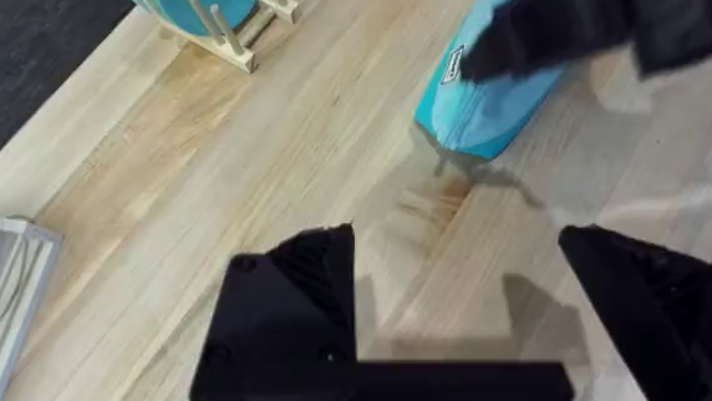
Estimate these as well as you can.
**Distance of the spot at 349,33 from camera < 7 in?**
No.

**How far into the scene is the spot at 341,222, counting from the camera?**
~14.7 in.

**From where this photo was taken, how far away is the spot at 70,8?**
~68.7 in.

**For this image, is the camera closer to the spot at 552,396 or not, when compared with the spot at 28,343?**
Yes.

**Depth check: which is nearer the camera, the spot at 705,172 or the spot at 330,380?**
The spot at 330,380.

